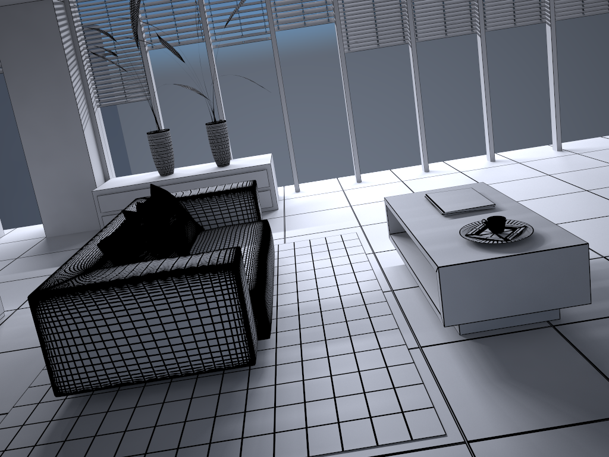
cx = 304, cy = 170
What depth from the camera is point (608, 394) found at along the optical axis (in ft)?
6.14

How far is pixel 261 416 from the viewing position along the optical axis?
2.04 meters

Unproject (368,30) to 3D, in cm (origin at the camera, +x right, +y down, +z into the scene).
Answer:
(65, -143, 536)

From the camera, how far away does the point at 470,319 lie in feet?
7.45

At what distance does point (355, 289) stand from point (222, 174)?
2.23 metres

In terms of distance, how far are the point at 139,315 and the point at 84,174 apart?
131 inches

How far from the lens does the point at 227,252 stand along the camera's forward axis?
2.31 m

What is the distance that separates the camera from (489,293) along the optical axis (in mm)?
2249

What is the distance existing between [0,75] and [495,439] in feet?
43.6

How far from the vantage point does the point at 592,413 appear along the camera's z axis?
1794 mm

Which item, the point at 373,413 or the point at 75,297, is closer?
the point at 373,413

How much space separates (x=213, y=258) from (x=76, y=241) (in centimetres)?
320

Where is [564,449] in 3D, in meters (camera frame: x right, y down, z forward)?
(0.82, 0.89, 1.66)

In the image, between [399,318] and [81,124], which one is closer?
[399,318]

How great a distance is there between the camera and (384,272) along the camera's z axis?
319 cm

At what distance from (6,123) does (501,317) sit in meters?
12.7

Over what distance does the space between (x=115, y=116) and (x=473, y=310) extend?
54.3 ft

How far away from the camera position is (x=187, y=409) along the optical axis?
84.8 inches

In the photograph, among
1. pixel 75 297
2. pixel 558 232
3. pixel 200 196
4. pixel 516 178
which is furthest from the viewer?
pixel 516 178

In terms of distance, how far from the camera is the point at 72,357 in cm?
223

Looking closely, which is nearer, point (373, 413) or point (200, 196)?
point (373, 413)

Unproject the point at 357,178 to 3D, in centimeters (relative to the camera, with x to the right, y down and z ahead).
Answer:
(55, 9, 553)

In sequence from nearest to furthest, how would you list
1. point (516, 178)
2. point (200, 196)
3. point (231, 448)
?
point (231, 448) < point (200, 196) < point (516, 178)
